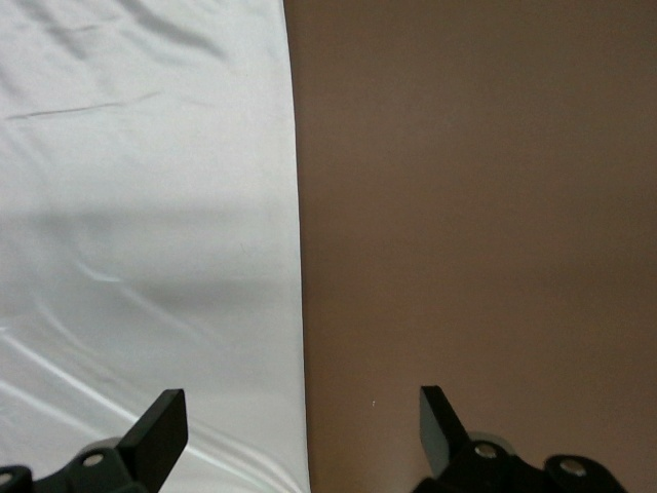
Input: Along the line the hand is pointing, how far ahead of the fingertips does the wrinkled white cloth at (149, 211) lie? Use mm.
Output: 310 mm
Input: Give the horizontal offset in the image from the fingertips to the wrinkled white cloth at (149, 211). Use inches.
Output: Left: 7.8 in
